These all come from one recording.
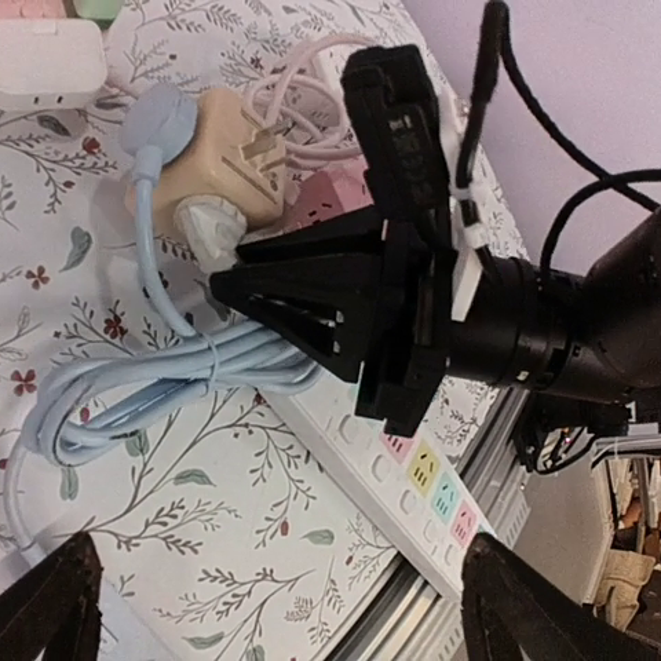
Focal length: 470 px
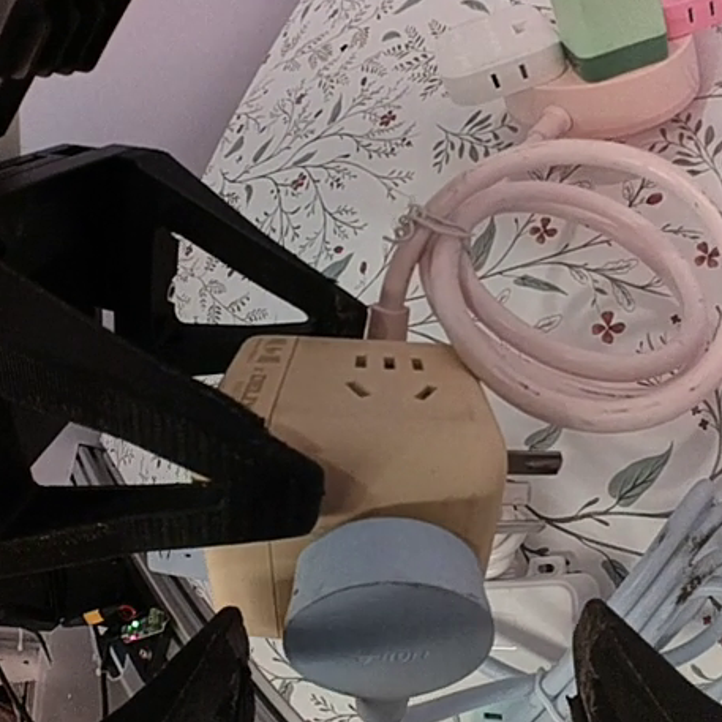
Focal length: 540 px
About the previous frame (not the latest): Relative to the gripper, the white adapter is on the left.
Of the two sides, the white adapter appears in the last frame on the right.
